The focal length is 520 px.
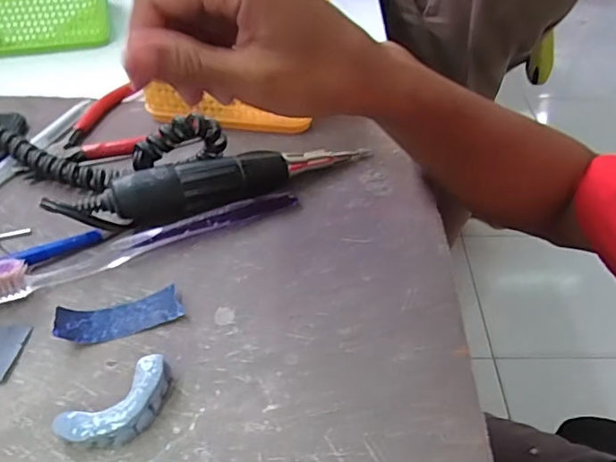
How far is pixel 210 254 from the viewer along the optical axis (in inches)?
12.06

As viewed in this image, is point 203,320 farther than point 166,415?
Yes

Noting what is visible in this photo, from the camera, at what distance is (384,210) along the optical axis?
1.095ft

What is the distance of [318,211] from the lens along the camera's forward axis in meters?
0.333

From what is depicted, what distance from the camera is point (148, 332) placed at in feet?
0.868

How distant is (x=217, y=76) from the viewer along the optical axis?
9.44 inches

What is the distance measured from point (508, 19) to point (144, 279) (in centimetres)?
67.9

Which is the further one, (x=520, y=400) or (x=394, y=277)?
(x=520, y=400)

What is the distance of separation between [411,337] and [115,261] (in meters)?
0.167

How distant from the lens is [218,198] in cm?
32.4

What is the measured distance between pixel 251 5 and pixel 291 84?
3.8cm

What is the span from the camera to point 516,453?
530 millimetres

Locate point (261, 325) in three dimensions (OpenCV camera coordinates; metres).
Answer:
(-0.023, 0.048, 0.269)

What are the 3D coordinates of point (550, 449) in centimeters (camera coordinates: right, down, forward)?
(25.4, 22.9, 53.3)

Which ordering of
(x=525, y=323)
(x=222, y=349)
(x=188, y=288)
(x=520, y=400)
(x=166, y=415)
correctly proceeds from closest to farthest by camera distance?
(x=166, y=415), (x=222, y=349), (x=188, y=288), (x=520, y=400), (x=525, y=323)

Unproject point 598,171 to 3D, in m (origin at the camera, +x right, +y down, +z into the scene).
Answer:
(0.208, -0.043, 0.362)

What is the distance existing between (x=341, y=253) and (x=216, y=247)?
0.073 metres

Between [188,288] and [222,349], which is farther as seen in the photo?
[188,288]

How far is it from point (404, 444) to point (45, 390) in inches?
6.35

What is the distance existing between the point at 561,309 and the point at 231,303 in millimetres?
1136

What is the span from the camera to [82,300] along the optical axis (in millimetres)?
281

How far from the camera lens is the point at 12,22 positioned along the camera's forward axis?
18.43 inches

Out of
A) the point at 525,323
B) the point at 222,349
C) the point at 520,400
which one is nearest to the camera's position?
the point at 222,349
